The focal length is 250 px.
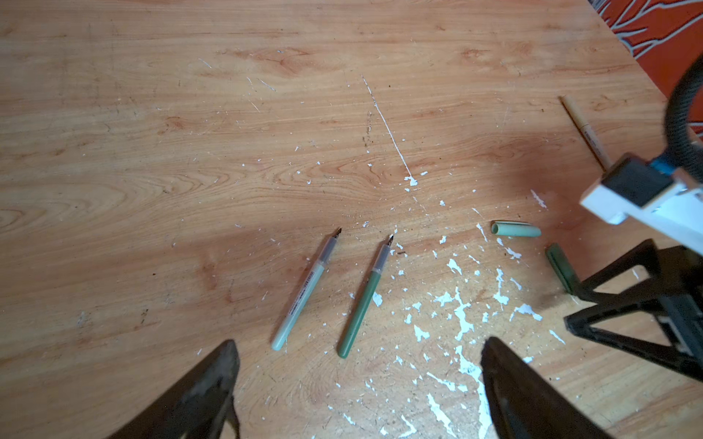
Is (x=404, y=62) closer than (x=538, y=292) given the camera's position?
No

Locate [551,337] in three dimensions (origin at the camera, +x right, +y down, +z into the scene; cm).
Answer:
(20.8, 12.8, 26.4)

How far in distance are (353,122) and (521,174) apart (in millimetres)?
242

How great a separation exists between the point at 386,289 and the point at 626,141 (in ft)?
1.520

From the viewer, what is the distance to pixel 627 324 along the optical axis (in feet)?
0.922

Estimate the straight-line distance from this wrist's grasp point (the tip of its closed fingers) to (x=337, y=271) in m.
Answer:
0.168

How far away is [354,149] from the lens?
1.047ft

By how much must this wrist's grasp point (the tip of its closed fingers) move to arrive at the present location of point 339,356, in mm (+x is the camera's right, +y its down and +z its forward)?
(-16, 77, 137)

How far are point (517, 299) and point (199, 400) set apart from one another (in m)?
0.305

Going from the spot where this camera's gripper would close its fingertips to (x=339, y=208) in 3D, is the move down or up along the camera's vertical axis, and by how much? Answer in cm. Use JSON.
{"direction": "up", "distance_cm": 5.3}

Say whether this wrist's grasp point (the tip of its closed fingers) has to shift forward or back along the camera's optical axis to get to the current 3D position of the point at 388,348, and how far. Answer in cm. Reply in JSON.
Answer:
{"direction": "forward", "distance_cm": 14.6}

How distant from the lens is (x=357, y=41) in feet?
1.299

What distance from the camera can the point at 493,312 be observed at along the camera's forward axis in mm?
266

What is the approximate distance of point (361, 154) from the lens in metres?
0.318

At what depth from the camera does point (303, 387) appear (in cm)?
21.9

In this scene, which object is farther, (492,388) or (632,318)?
(632,318)

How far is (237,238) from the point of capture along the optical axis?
25.9cm

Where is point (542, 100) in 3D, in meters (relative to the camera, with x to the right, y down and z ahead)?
(0.302, -0.168, 0.404)

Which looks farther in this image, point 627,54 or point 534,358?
point 627,54

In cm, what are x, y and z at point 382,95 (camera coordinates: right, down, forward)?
(3.6, -15.7, 36.0)

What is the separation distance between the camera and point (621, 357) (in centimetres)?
26.6

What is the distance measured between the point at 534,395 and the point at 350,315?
0.631 feet

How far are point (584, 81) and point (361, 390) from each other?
0.588 metres

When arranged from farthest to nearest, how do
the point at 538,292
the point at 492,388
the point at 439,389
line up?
the point at 538,292
the point at 439,389
the point at 492,388

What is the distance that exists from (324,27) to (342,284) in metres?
0.378

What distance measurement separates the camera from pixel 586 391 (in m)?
0.249

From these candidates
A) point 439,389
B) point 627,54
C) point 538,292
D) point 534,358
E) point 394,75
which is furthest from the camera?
point 627,54
